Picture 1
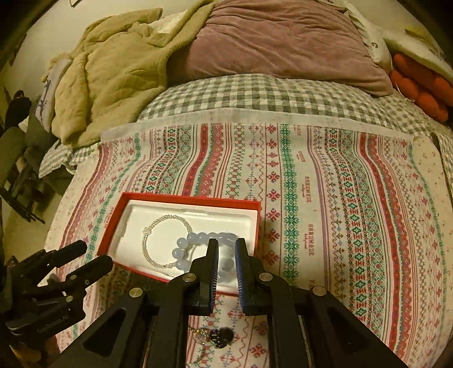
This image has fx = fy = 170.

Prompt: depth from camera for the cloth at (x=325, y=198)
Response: 8.3 inches

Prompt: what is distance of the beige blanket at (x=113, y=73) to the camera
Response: 16.8 inches

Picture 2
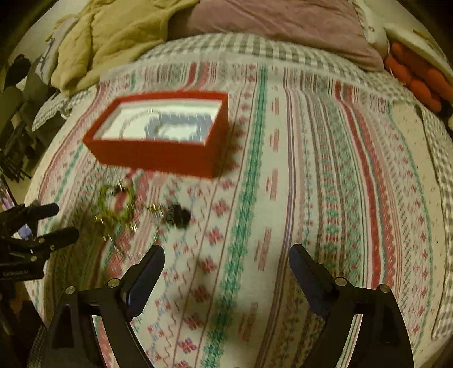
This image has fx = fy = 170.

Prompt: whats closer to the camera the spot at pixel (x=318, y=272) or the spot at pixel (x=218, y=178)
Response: the spot at pixel (x=318, y=272)

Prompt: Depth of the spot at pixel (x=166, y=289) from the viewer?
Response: 5.5 inches

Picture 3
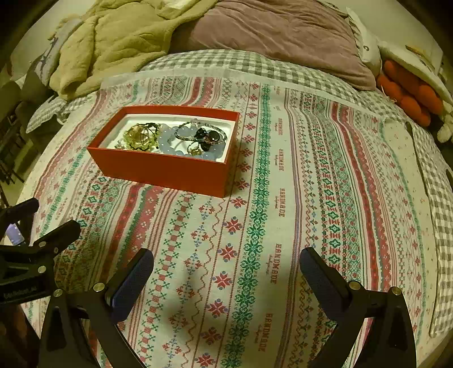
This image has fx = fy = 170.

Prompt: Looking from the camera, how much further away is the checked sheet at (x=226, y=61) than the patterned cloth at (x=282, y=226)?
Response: 6.2 inches

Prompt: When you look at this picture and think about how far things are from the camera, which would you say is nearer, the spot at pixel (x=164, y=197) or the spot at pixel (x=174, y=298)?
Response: the spot at pixel (x=174, y=298)

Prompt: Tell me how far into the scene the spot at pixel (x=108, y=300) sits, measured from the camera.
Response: 2.1 inches

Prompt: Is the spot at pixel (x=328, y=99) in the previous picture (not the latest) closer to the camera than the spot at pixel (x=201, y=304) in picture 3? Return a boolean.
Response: false

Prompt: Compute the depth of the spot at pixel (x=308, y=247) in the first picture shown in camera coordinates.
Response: 7.4 inches

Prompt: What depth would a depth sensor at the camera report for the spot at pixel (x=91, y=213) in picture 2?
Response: 6.9 inches

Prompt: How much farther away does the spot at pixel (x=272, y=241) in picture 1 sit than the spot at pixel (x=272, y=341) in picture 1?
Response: 6.1 inches

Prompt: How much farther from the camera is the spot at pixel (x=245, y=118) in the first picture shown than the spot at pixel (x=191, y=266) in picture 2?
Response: 5.4 inches

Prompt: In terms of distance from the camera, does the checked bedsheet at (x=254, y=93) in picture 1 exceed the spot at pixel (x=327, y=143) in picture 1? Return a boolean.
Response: true

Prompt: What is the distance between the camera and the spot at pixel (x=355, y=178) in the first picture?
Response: 8.4 inches

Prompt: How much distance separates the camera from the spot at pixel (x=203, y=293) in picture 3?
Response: 5.7 inches

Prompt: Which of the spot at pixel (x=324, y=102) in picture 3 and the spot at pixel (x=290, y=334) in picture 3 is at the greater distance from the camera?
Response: the spot at pixel (x=324, y=102) in picture 3

